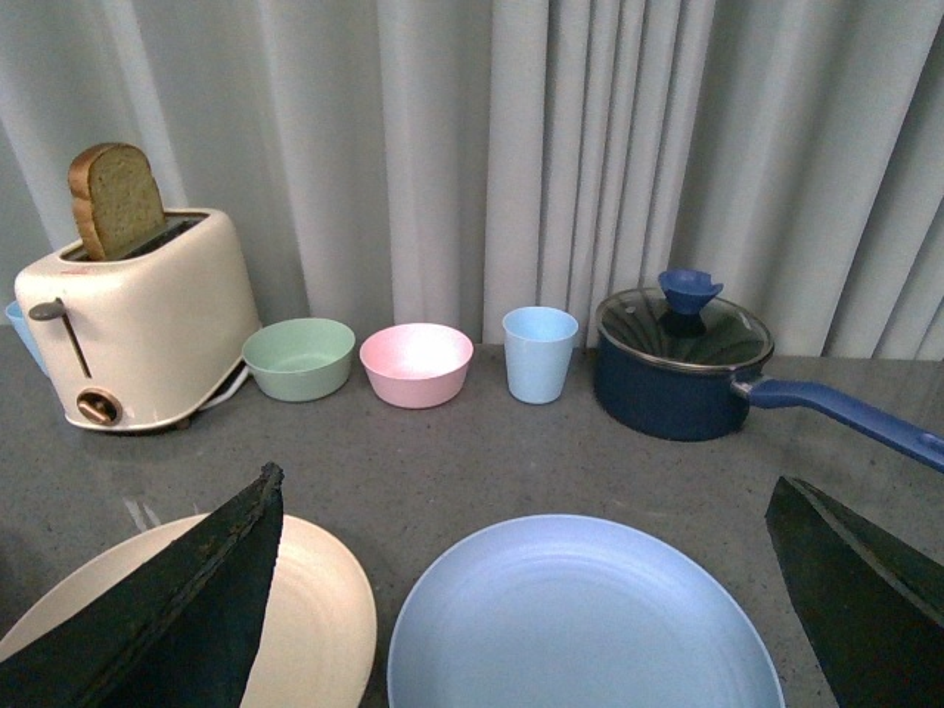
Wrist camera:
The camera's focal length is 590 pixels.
Input: How much should the claw move across and up or down to aim at the light blue plate at pixel (555, 611) in millimeters? Answer in a sentence.
Output: You'd go 47 millimeters right and 273 millimeters down.
Input: Work out how much the end effector should move sideways and vertically to point at the cream-beige plate at pixel (319, 630). I need it in millimeters. Tell me briefly.
Output: Roughly 107 millimeters left and 268 millimeters down.
Input: The cream-beige plate at pixel (319, 630): how far in front of the fingers, along the direction the hand points in millimeters? Tell me briefly.
Output: Something like 162 millimeters.
Input: How far into the scene is the light blue plate at pixel (555, 611), counting from the camera in millimeters? Tell me briefly.
Output: 393 millimeters from the camera.
